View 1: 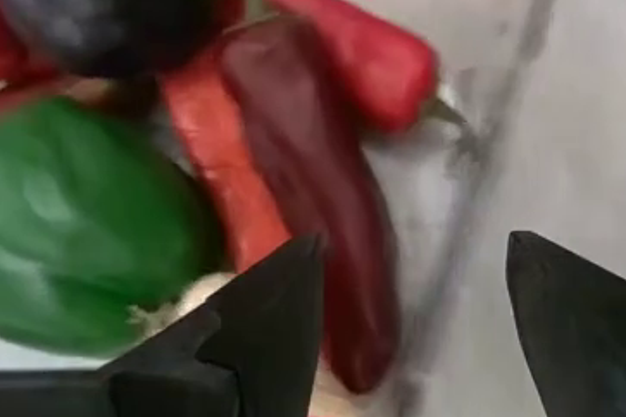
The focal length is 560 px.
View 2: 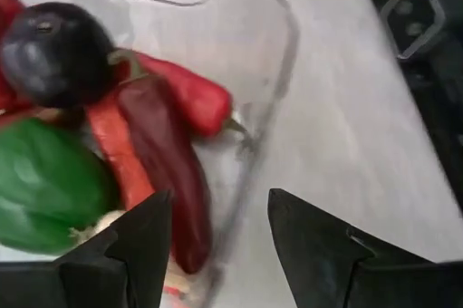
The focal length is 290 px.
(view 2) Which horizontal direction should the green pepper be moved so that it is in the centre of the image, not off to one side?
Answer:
Right.
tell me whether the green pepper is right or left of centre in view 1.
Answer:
Left.
